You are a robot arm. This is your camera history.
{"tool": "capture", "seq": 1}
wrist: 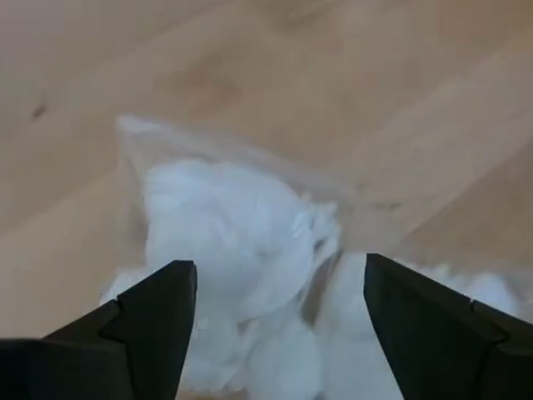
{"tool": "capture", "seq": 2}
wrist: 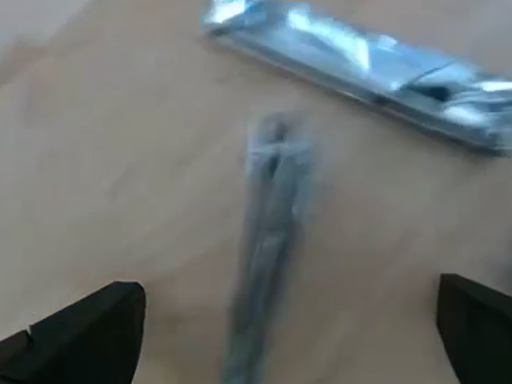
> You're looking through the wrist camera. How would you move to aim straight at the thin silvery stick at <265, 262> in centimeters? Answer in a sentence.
Before approaching the thin silvery stick at <265, 262>, the arm must first move 0.6 cm to the left and 0.6 cm up.
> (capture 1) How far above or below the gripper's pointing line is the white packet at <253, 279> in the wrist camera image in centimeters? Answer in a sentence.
In gripper coordinates, the vertical delta from the gripper's pointing axis to the white packet at <253, 279> is 1.3 cm down.
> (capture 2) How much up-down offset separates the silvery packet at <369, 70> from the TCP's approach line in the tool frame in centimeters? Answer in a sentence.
In the end effector frame, the vertical misalignment between the approach axis and the silvery packet at <369, 70> is 5.1 cm up.
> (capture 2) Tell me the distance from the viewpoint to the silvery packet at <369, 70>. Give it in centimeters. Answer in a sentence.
Looking through the camera, the silvery packet at <369, 70> is about 10.3 cm away.
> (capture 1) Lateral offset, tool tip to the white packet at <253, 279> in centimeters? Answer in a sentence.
Measured sideways from the fingers, the position of the white packet at <253, 279> is 0.7 cm to the left.
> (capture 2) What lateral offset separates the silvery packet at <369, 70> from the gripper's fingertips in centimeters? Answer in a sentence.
Measured left/right from the fingertips, the silvery packet at <369, 70> sits 1.8 cm to the right.
